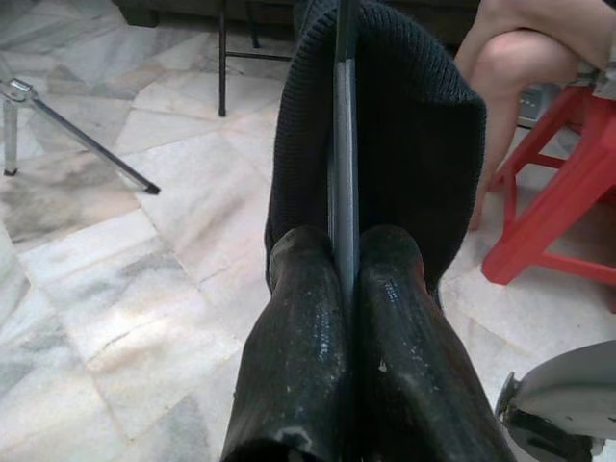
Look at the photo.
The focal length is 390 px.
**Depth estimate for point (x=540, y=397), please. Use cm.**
About 37.2 centimeters

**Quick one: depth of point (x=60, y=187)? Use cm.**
About 100.3 centimeters

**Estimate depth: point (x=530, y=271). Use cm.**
About 89.1 centimeters

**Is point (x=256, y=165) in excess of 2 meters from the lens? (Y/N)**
N

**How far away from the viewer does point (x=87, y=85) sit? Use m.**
About 1.249 meters

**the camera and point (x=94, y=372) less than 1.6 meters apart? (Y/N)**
Y

